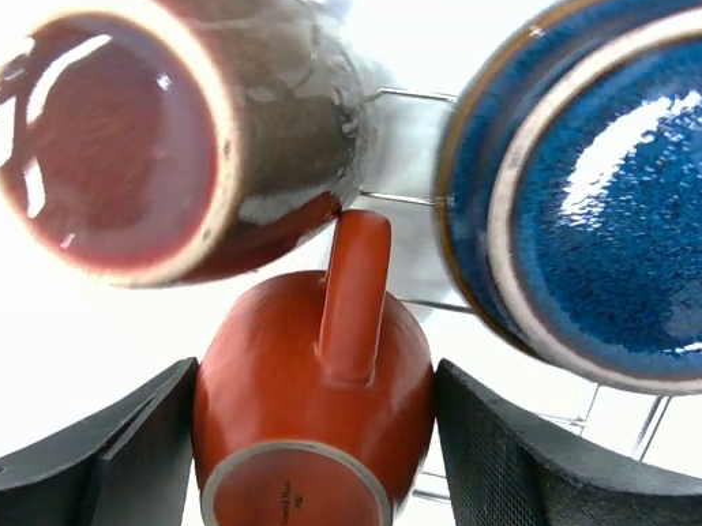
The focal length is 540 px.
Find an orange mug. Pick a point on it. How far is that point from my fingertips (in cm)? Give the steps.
Where the fingertips would meet: pixel (315, 363), depth ≈ 14.9 cm
Orange mug: pixel (314, 399), depth ≈ 10.6 cm
Ahead = object depth − fingertip depth = 10.6 − 14.9 = -4.3 cm
Right of the fingertips ≈ 0.0 cm
Down from the fingertips ≈ 0.2 cm
Straight-line distance = √(ahead² + right² + down²) = √((-4.3)² + 0.0² + 0.2²) = 4.3 cm
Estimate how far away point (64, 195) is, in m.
0.075
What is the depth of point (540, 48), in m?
0.075
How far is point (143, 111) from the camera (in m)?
0.069
